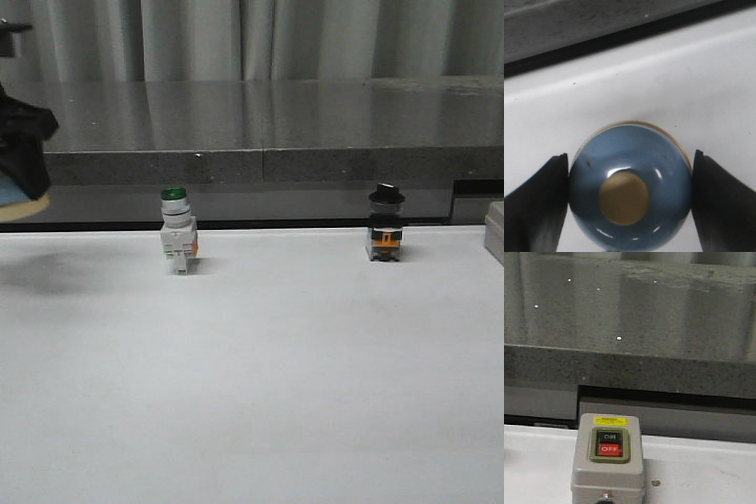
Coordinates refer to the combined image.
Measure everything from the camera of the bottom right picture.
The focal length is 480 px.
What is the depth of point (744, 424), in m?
0.521
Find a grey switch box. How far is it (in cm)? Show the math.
Pixel: (609, 466)
Opposite edges: (573, 464), (644, 469)
Size in the image = √((644 − 573)² + (469 − 464)²) = 71 px
Real size ≈ 5.6 cm
Distance = focal length × real size / size in the image = 480 × 5.6 / 71 = 37.9 cm
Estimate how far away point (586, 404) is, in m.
0.529
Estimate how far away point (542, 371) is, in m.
0.500
